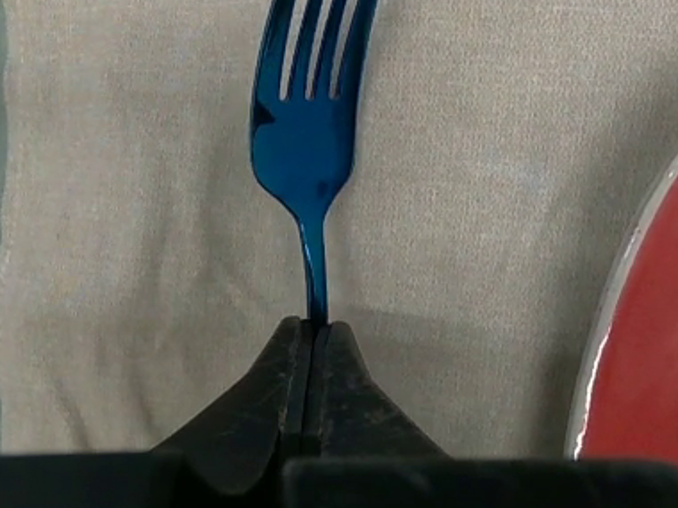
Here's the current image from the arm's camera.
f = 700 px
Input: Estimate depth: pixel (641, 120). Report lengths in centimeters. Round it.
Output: 13 cm
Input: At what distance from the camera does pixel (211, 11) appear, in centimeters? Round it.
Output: 16 cm
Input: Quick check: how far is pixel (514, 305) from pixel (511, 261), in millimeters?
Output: 9 mm
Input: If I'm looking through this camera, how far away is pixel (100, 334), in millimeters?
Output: 175 mm
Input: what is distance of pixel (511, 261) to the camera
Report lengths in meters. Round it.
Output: 0.14 m
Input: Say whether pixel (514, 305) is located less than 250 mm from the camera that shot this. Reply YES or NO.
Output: YES
